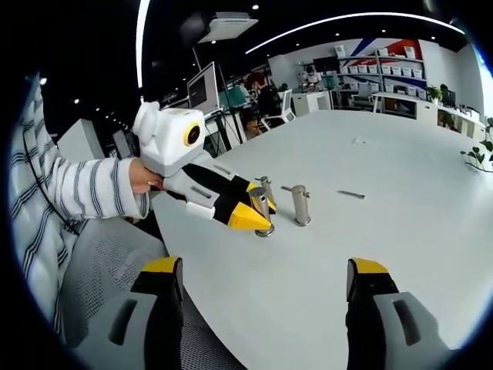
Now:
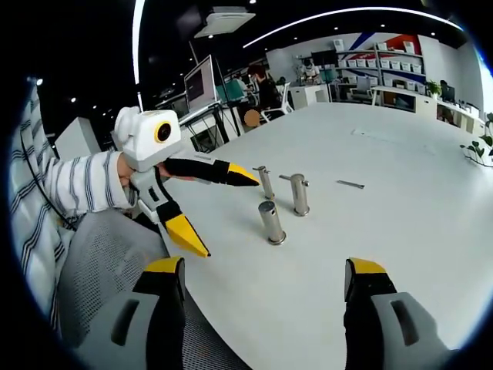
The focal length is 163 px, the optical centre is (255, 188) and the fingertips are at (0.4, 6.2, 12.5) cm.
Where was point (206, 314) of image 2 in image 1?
[205, 318]
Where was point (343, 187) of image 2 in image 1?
[344, 198]
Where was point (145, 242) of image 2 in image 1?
[146, 247]
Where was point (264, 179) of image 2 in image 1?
[266, 189]
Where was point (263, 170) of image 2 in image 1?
[265, 181]
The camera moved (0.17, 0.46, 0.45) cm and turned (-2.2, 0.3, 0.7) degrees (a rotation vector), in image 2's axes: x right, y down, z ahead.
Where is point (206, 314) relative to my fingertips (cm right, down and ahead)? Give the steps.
In image 1: (205, 318)
Lens distortion: too large to triangulate
Depth by eye ≈ 14.7 cm
Right of the camera ≈ -6.0 cm
Down from the camera ≈ 15.3 cm
Offset = (right, down, depth) - fingertips = (-6.0, 15.3, 14.7) - (0.4, 6.2, 12.5) = (-6.4, 9.1, 2.2) cm
Between the fingers? no
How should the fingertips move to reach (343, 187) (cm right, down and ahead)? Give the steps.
In image 1: (344, 198)
Lens distortion: too large to triangulate
Depth by eye ≈ 26.2 cm
Right of the camera ≈ 15.7 cm
Down from the camera ≈ -0.1 cm
Offset = (right, down, depth) - fingertips = (15.7, -0.1, 26.2) - (0.4, 6.2, 12.5) = (15.3, -6.3, 13.7) cm
Between the fingers? no
